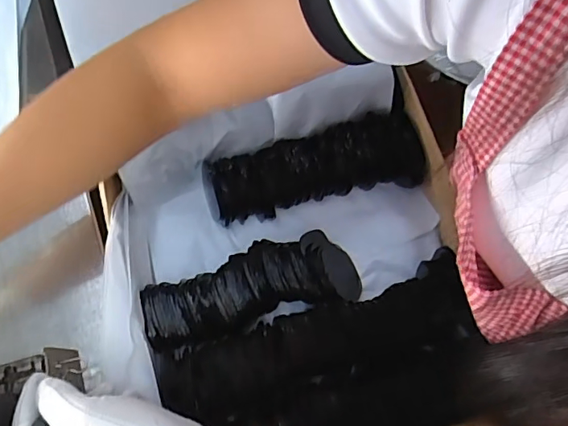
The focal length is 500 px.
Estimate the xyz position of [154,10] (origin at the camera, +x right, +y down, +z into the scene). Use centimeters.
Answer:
(-12.1, -18.9, 47.0)

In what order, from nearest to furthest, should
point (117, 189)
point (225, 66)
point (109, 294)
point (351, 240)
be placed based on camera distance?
point (225, 66) → point (109, 294) → point (117, 189) → point (351, 240)

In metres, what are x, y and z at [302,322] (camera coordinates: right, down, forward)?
(0.015, 0.092, 0.420)

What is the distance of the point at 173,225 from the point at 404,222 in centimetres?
22.2

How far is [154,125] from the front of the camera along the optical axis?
356mm

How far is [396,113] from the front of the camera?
475mm

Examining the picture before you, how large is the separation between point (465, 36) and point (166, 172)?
0.947 feet

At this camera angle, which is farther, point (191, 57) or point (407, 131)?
point (407, 131)

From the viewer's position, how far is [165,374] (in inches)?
15.89

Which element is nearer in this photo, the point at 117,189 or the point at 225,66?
the point at 225,66

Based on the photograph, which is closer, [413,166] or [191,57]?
[191,57]

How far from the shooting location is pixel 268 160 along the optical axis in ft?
1.517

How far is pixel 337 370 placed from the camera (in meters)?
0.406

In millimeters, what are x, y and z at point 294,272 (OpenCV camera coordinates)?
(9, 53, 441)

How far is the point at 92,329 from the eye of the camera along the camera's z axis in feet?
1.371

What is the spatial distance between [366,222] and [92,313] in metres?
0.262

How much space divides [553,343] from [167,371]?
0.280 m

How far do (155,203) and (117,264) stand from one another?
0.258 ft

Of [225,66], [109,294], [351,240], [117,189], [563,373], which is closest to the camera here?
[563,373]

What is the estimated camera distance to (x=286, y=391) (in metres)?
0.402

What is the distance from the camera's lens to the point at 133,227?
18.01 inches

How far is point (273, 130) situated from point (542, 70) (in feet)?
0.890

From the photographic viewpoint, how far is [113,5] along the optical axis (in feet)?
1.472
